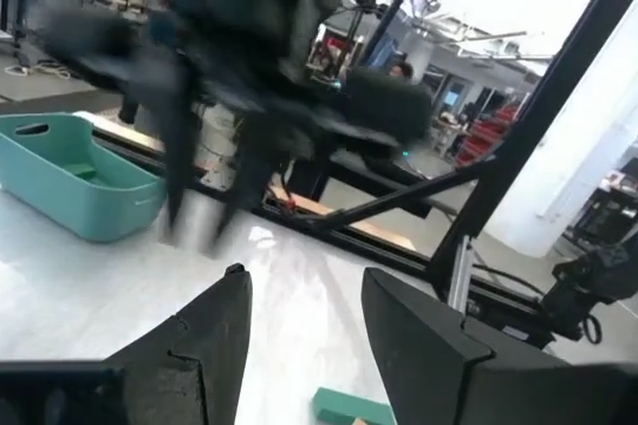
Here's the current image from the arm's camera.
- the teal bin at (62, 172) approach depth from the gripper tips: 304 millimeters
- the green block at (339, 407) above/below tool axis (wrist cam): 219 millimeters down
- the green block at (339, 407) lateral offset from the jaws: 47 millimeters to the right
- TCP lateral offset to the teal bin: 240 millimeters to the left
